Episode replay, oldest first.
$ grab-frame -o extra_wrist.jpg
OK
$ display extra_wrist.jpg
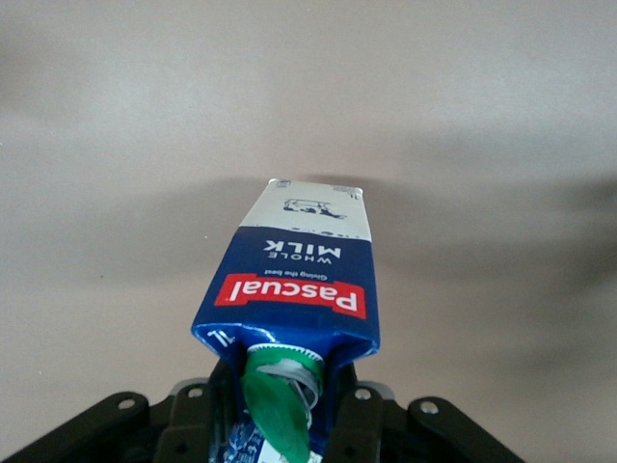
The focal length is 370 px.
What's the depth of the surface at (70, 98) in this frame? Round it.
36 cm
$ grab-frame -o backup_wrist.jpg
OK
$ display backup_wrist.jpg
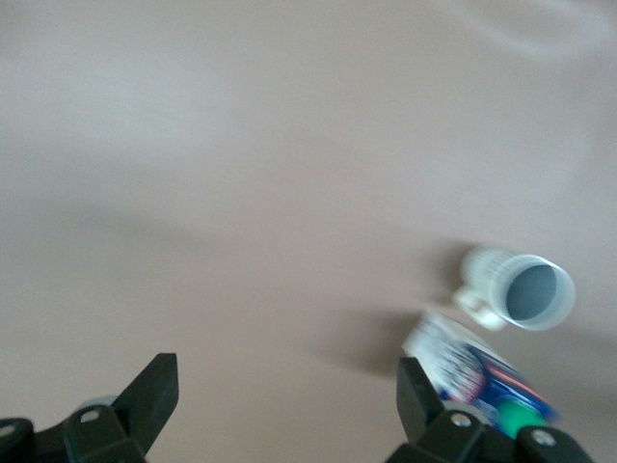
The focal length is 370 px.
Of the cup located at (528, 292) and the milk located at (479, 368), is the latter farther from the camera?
no
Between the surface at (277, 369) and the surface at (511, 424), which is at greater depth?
the surface at (277, 369)
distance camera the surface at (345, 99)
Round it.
49 cm
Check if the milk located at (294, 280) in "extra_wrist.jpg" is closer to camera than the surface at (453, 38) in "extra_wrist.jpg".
yes
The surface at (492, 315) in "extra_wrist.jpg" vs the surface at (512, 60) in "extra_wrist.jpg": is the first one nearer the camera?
no
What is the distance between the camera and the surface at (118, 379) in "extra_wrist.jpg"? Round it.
45 cm
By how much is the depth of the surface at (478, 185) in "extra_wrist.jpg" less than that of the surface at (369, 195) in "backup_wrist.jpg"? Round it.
12 cm
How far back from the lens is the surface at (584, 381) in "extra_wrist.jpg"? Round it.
46 cm
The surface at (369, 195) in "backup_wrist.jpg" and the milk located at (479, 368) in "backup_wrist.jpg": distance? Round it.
25 cm
